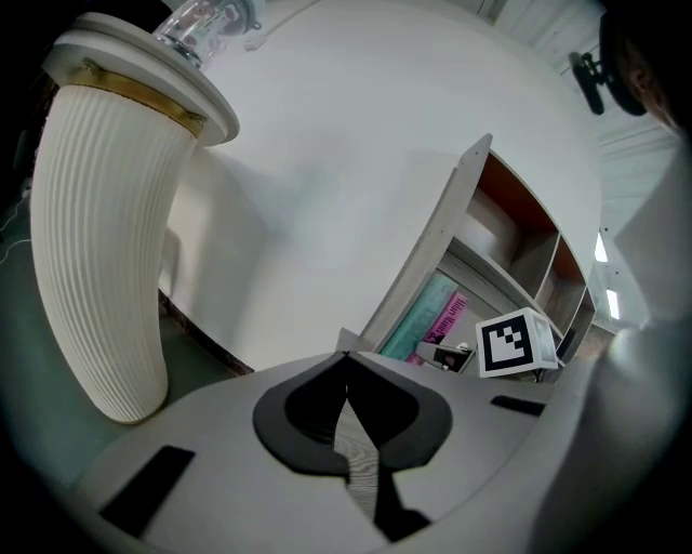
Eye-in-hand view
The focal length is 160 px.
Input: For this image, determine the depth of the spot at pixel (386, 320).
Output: It's roughly 0.366 m from the lens.
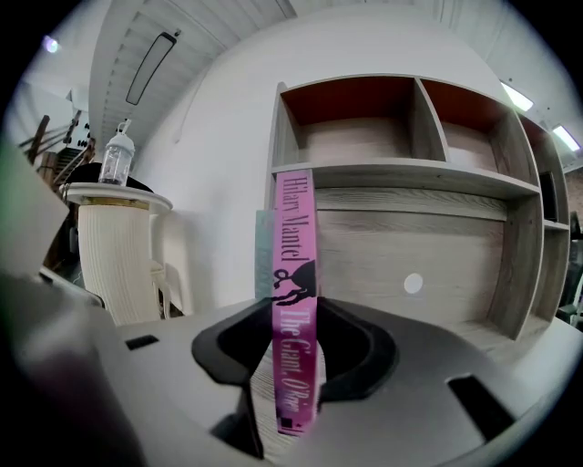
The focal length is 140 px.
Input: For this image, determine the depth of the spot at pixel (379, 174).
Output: It's roughly 0.213 m from the lens.
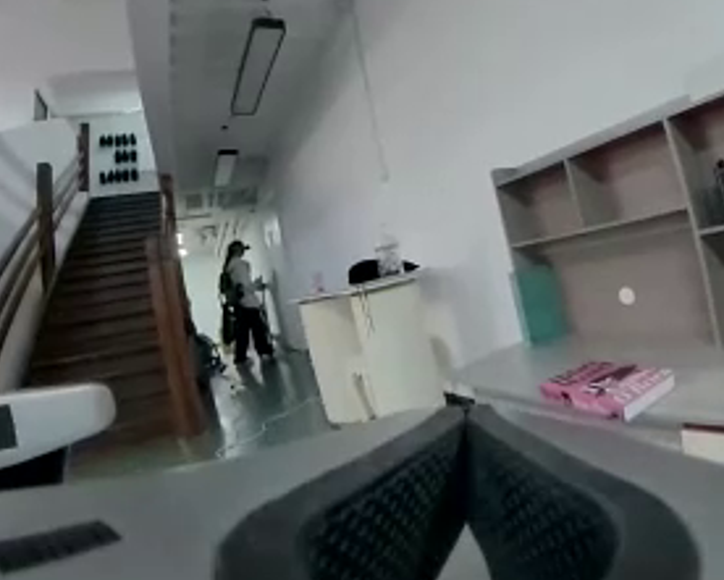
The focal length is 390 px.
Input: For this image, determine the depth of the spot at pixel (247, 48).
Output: It's roughly 2.188 m from the lens.
